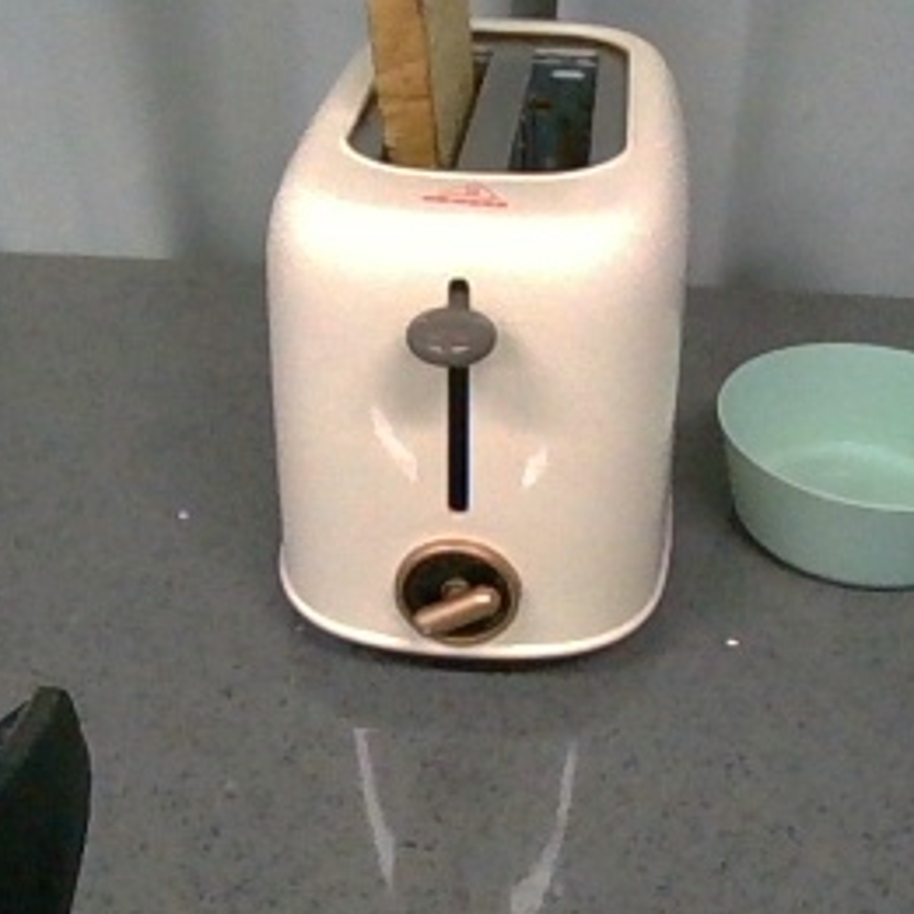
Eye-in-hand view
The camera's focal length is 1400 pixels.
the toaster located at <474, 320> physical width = 121 mm.
